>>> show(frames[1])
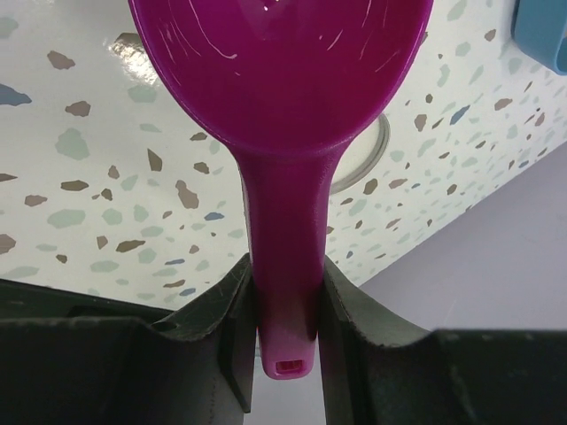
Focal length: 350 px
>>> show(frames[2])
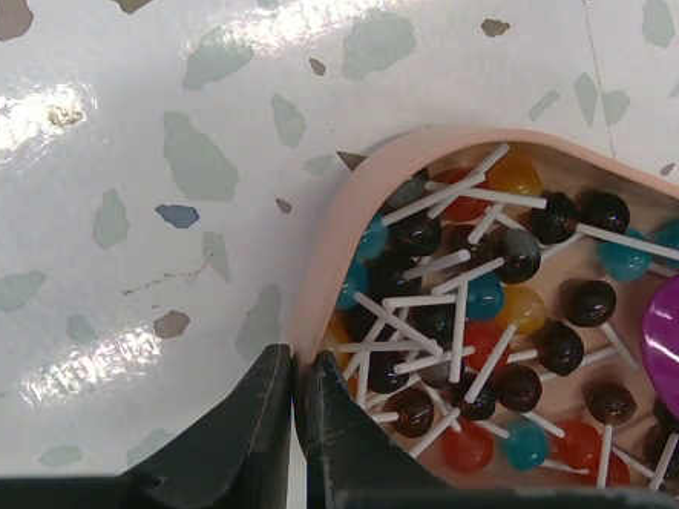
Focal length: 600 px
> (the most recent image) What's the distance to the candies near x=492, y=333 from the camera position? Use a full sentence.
The candies near x=492, y=333 sits 6.8 in from the camera.
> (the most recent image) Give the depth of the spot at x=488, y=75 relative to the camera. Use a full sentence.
The spot at x=488, y=75 appears at a camera distance of 6.6 in.
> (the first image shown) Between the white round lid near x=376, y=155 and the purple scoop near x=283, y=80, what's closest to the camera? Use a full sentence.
Comparing how far the white round lid near x=376, y=155 and the purple scoop near x=283, y=80 are from the camera, the nearer is the purple scoop.
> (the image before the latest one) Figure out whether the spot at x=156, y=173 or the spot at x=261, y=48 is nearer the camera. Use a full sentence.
The nearer to the camera, of the spot at x=261, y=48 and the spot at x=156, y=173, is the spot at x=261, y=48.
